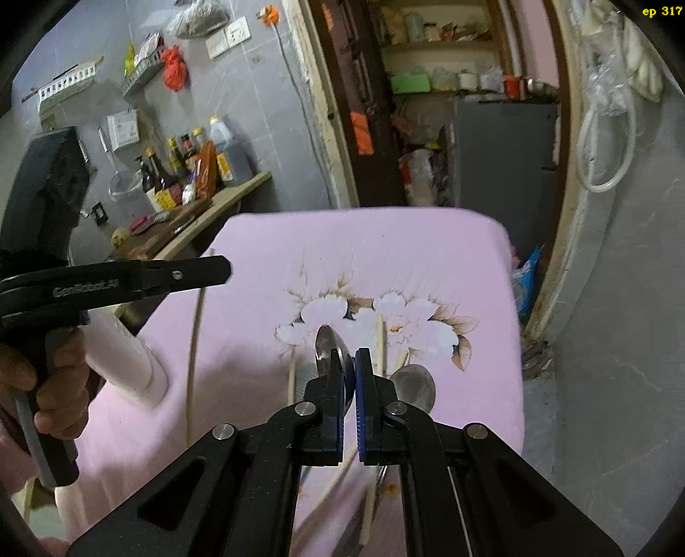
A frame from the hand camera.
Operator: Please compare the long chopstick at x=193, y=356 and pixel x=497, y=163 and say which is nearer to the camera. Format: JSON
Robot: {"value": "long chopstick at x=193, y=356"}
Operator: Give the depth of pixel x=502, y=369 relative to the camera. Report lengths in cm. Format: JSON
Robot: {"value_cm": 18}
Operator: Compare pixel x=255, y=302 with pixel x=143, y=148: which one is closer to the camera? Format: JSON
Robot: {"value": "pixel x=255, y=302"}
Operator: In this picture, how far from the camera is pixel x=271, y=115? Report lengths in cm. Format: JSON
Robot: {"value_cm": 63}
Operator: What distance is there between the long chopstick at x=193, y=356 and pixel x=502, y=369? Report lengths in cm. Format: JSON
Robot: {"value_cm": 31}
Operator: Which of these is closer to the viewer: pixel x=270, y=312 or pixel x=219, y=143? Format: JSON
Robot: {"value": "pixel x=270, y=312"}
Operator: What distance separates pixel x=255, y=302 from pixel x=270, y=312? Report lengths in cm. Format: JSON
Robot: {"value_cm": 3}
